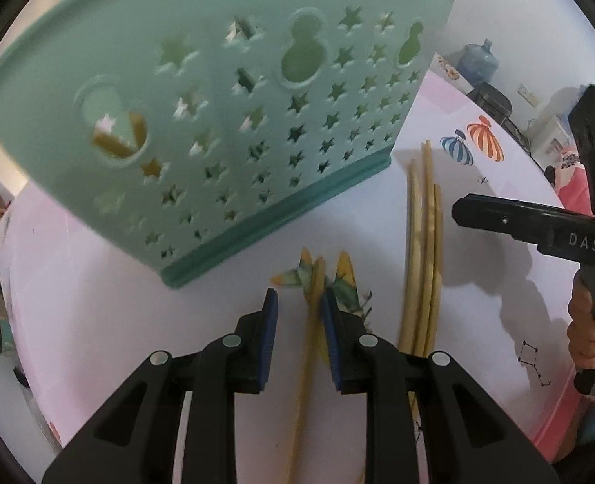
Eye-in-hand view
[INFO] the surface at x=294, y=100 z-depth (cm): 7.8
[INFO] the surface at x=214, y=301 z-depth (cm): 13.2
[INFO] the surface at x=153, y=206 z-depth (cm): 7.9
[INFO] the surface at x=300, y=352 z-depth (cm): 12.5
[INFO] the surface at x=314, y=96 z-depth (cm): 8.1
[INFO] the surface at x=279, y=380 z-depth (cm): 11.9
